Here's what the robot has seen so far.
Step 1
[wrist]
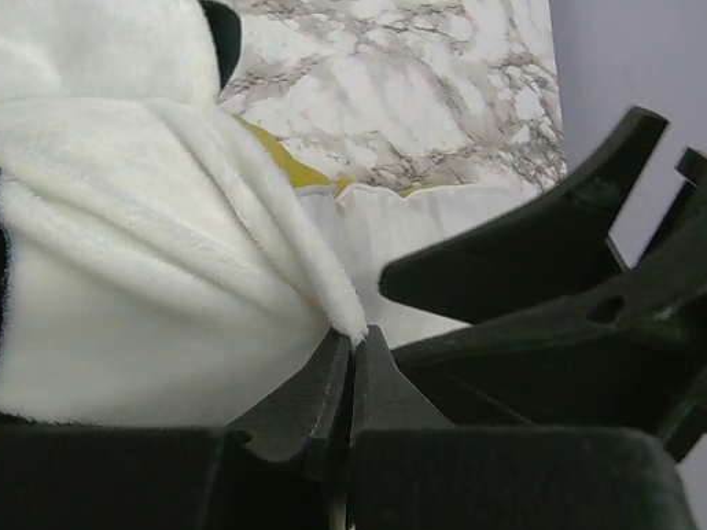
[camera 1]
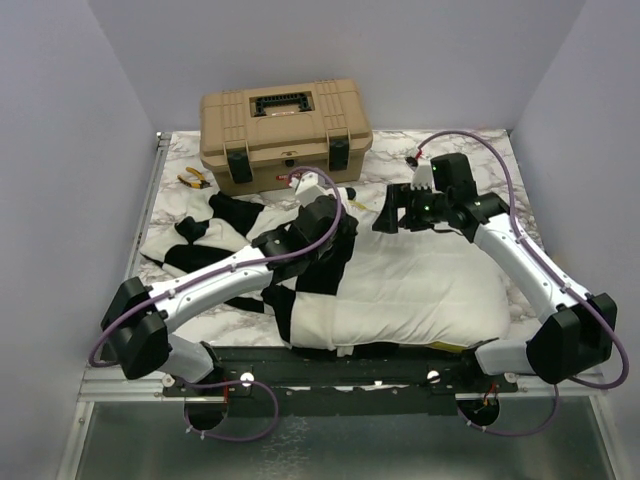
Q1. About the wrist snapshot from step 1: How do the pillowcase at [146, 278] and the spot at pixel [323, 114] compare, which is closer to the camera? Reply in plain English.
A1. It's the pillowcase at [146, 278].

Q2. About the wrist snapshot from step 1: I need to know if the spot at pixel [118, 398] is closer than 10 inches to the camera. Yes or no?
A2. yes

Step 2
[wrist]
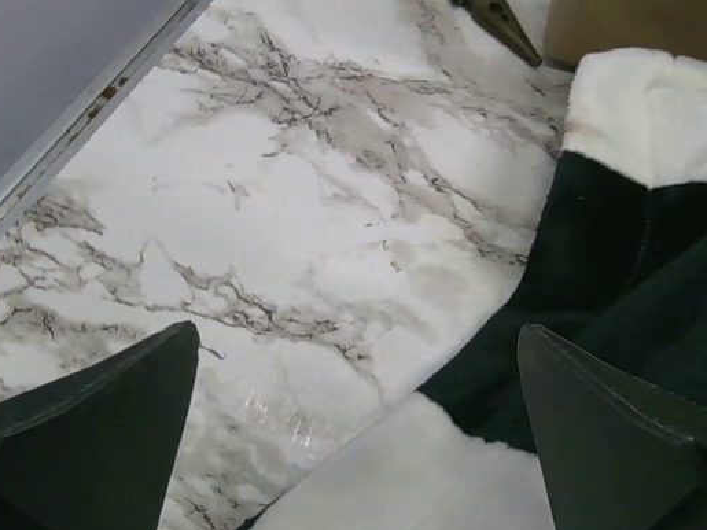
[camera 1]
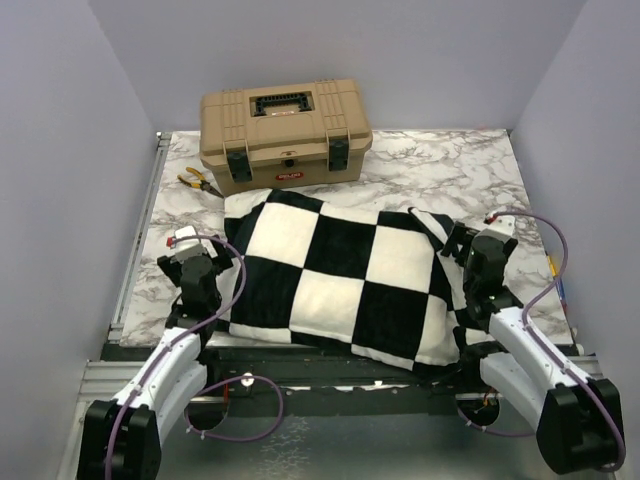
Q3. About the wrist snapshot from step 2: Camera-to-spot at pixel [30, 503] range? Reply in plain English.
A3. Approximately 3.2 inches.

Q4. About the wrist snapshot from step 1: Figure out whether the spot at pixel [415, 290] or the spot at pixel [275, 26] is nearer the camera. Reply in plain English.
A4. The spot at pixel [415, 290], I think.

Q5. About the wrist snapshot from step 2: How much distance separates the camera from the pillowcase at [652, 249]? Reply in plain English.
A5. I'd estimate 8.5 inches.

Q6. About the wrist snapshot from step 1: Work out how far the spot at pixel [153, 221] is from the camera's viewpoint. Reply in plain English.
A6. About 5.4 inches from the camera.

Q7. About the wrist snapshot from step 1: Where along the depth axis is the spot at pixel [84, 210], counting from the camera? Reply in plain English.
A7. Roughly 5.5 inches from the viewpoint.

